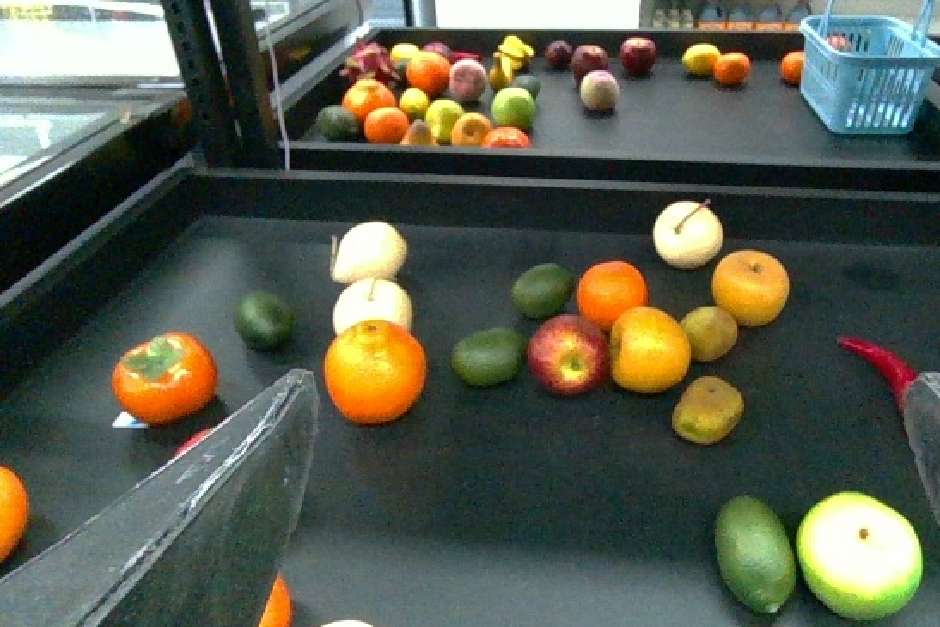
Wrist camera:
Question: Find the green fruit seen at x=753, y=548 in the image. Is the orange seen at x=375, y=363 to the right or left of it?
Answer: Left

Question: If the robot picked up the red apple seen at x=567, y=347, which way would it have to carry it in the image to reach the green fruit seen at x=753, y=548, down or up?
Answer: Down

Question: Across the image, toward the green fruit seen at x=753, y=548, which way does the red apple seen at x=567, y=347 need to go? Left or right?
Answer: Right

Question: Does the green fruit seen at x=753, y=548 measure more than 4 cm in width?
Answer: Yes

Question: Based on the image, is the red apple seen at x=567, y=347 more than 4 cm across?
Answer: Yes

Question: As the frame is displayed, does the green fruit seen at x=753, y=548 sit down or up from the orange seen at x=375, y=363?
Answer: Down

